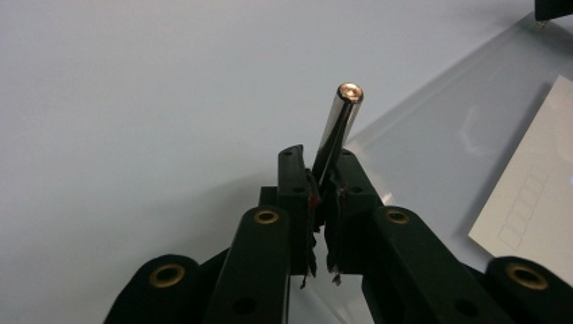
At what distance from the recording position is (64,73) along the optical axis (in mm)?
154

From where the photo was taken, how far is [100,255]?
0.105 metres

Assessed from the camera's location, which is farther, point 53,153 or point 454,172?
point 454,172

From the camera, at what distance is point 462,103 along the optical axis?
194 millimetres

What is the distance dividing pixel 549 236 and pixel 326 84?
139mm

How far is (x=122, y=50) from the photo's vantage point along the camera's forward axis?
172 millimetres

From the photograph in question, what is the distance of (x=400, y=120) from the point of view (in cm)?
17.4

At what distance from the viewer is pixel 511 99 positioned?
0.680ft

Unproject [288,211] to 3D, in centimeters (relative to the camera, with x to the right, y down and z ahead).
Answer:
(0.1, 1.3, 7.9)

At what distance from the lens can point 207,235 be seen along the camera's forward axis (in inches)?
4.56

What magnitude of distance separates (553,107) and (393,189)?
16.3cm

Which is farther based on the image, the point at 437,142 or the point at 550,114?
the point at 550,114

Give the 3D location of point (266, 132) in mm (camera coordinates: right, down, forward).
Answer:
(-10, -15, 152)

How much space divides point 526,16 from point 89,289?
42.0 cm

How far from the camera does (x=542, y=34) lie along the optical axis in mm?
282

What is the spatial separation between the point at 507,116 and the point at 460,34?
0.102 meters

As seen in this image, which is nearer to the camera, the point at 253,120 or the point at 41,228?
the point at 41,228

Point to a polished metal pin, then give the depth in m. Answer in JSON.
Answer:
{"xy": [338, 122], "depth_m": 0.076}
